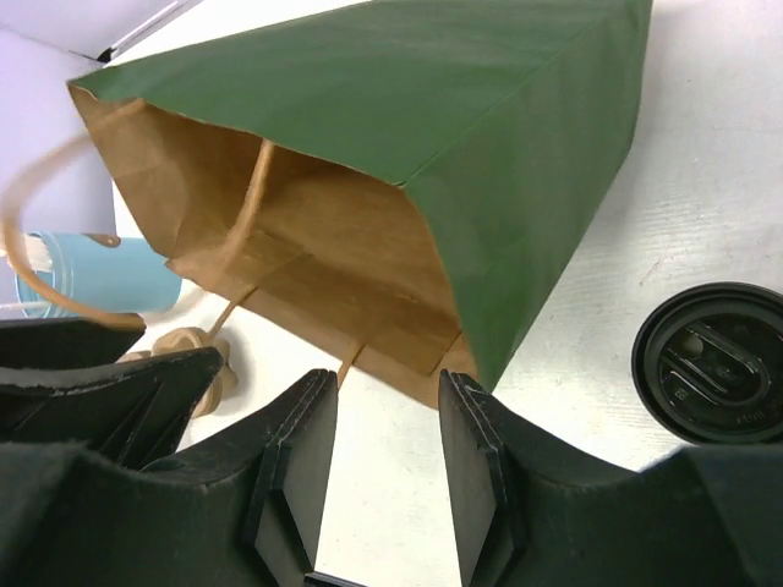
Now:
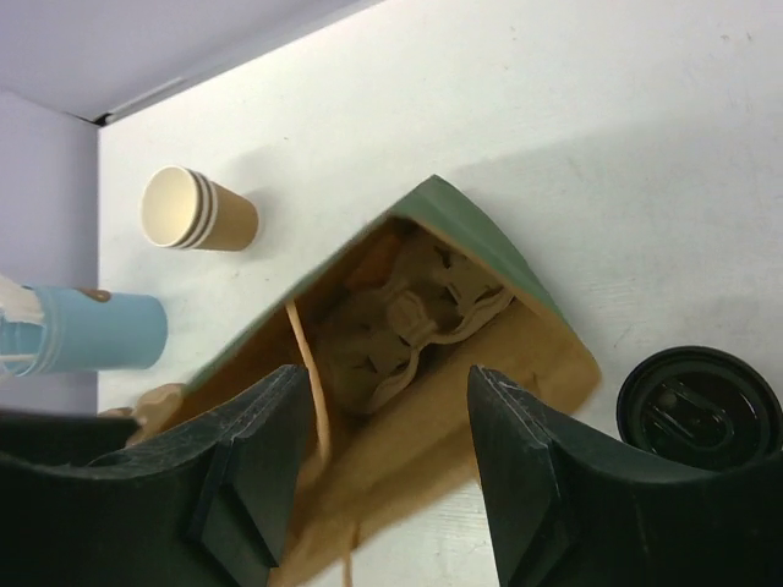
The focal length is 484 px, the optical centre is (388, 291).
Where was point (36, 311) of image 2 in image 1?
[43, 258]
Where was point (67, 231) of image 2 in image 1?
[82, 176]
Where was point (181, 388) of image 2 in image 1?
[193, 332]
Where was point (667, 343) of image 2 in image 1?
[701, 278]
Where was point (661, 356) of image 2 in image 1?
[689, 295]
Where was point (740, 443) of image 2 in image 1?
[778, 397]
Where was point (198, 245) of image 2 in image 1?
hidden
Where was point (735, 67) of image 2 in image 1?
out of view
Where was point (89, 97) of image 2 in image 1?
[82, 27]
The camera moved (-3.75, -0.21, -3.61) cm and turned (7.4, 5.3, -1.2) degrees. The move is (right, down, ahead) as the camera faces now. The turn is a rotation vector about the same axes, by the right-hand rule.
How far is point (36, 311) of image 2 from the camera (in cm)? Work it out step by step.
Match in image 1: (43, 258)
Lens distortion: small
Corrected for the turn = (43, 258) rotated by (-7.4, -5.3, 1.2) degrees = (-29, 312)
Parallax in x = -29 - 36 = -65 px
Pixels from centre = -29 - 388 = -417 px
Depth = (focal length * move right - pixels from centre * move ahead) / parallax = (484 * (-3.75) - (-417) * (-3.61)) / (-65) = (-1815 - 1505.37) / (-65) = -3320.37 / (-65) = 51.1 cm
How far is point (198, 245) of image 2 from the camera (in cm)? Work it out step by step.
Match in image 1: hidden, so can't triangulate
Estimated depth: about 51.9 cm
